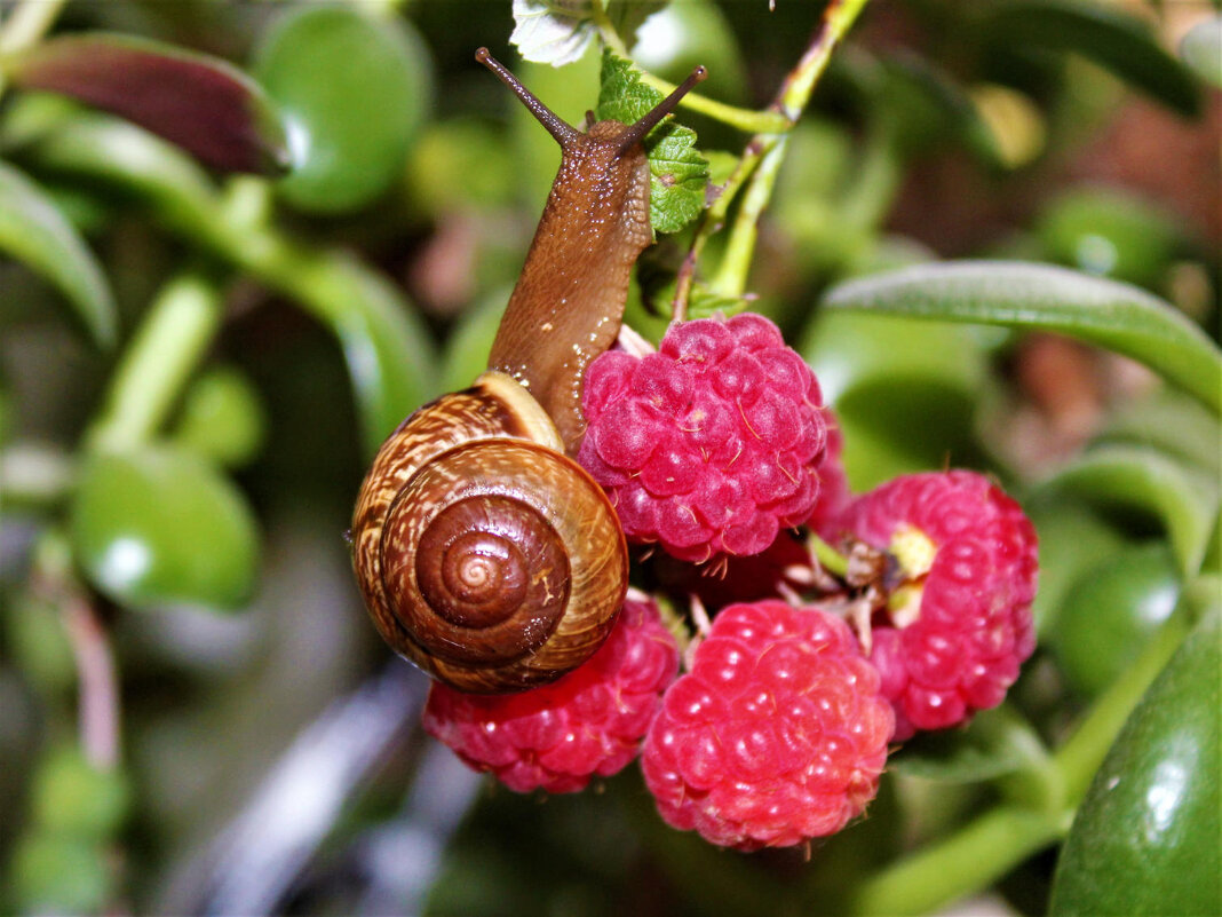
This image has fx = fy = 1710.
- Euclidean the reddish leaf at x=165, y=96–the raspberry cluster at x=758, y=648: 2.6 inches.
- the brown striped shell at x=486, y=543 real width: 0.8 inches.
- the raspberry cluster at x=758, y=648 physical width: 1.5 inches.
- camera-to-brown striped shell at x=486, y=543 distance: 4.3 inches.
- sensor-to-reddish leaf at x=165, y=96 distance: 5.5 inches.
